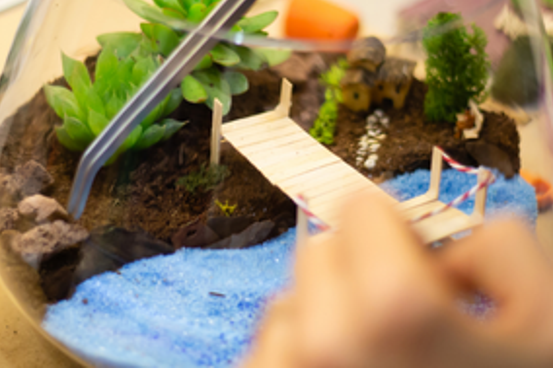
Operator: 1 centimetre wide hole, the miniature wooden bridge pass or not
True or false?
Robot: false
Operator: What's the camera's distance to the miniature wooden bridge (centimeters)?
Robot: Looks like 45.4 centimetres.
